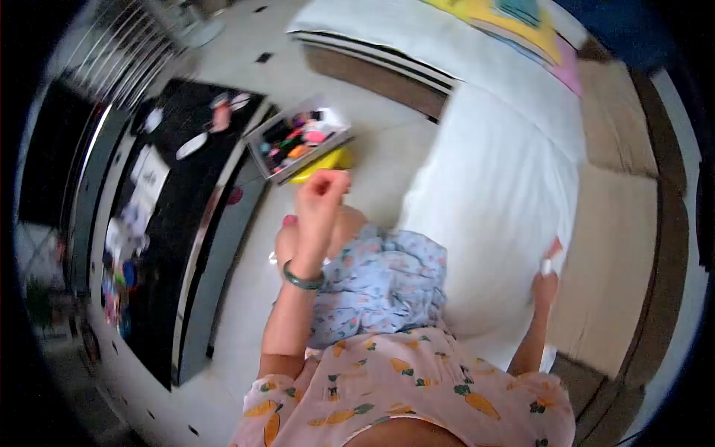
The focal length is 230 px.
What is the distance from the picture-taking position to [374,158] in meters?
1.029

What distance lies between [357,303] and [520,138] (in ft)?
2.229

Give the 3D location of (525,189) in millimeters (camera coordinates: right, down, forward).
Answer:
(475, -78, 557)

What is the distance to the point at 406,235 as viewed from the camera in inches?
21.74

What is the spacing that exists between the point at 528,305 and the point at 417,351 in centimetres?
38.9

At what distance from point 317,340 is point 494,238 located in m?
0.500

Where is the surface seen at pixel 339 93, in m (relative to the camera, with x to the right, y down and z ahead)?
(-0.118, -0.581, 0.979)

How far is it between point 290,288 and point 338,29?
0.914 meters

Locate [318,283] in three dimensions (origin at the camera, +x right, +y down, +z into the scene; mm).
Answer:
(-69, 102, 329)

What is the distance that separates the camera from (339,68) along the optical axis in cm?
90.3

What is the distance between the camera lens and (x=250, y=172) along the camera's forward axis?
773mm

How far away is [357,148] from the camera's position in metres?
1.029

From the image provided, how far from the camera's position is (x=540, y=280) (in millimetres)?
493

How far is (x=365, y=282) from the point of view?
456mm

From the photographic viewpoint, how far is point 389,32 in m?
0.627

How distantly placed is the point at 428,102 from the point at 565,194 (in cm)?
69.6

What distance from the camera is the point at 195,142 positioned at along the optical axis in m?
0.588
